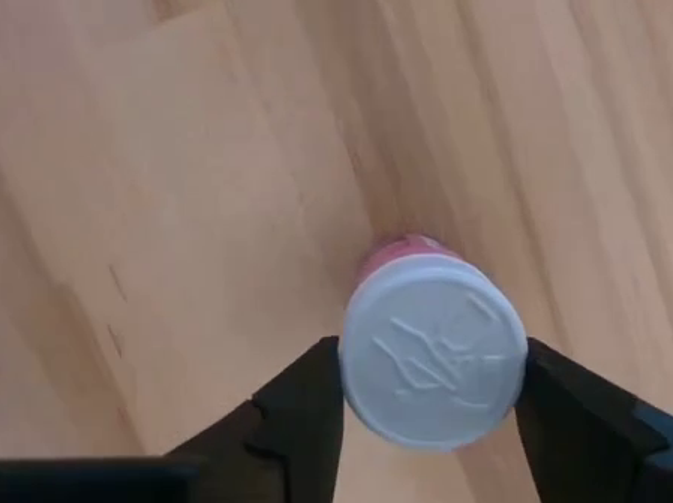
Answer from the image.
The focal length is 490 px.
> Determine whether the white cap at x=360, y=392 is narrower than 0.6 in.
no
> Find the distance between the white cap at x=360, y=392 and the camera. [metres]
roughly 0.098 m
